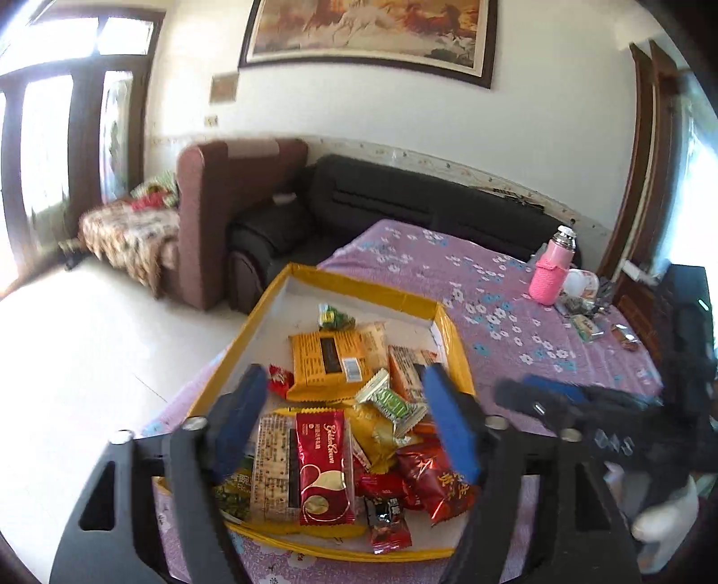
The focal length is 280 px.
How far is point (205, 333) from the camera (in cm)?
128.4
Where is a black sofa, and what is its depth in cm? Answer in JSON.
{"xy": [404, 197], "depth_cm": 152.0}
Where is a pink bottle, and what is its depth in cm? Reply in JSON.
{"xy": [549, 274], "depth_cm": 48.9}
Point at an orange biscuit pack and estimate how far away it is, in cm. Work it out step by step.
Location: (330, 359)
Endpoints: (293, 365), (368, 365)
Apparent size = 368 - 293 = 75 px
True size ≈ 6.7 cm
Distance from the camera = focal length * true size / apparent size = 280 * 6.7 / 75 = 25.0 cm
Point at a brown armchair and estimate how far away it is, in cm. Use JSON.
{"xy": [215, 215], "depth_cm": 118.4}
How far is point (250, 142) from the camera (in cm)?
121.2
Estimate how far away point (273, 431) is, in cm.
17.2
